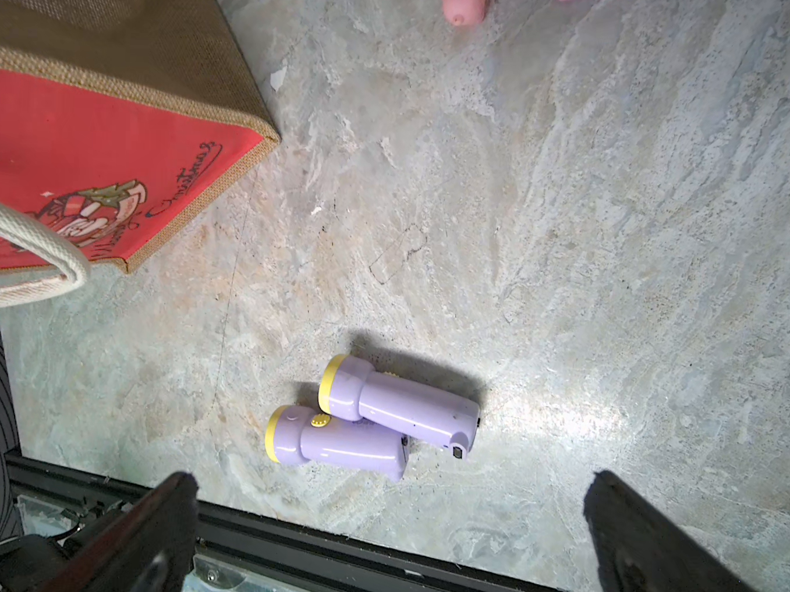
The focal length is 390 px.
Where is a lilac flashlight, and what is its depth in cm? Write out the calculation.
Pixel: (417, 410)
Endpoints: (322, 379), (476, 431)
Apparent size = sqrt((476 - 322)**2 + (431 - 379)**2) = 163 px
True size ~ 11.8 cm
Distance from the camera = focal length * true size / apparent size = 390 * 11.8 / 163 = 28.2 cm
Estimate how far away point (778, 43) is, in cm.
22.0
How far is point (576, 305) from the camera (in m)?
0.272
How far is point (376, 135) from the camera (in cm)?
31.6
